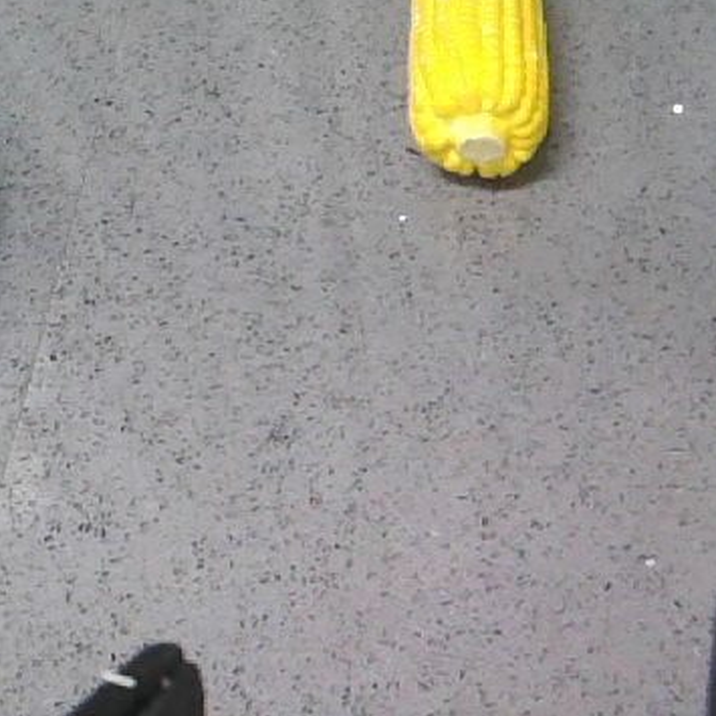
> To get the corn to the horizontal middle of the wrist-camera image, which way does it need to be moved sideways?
Left.
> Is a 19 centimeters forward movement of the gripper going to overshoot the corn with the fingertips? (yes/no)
No.
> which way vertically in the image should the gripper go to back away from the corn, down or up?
Down.
